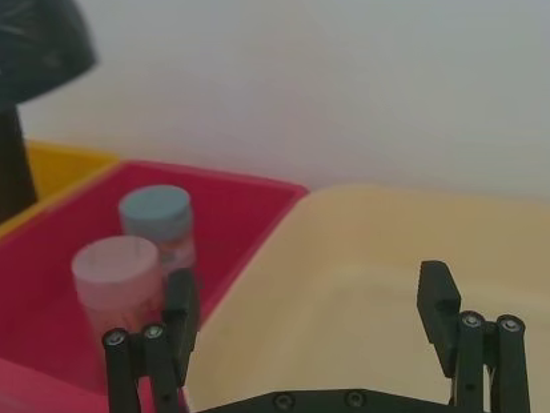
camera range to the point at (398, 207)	15.7 in
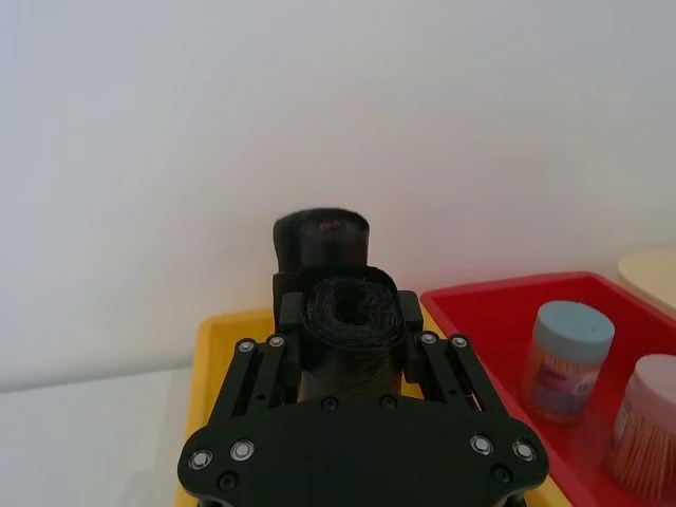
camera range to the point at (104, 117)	11.2 in
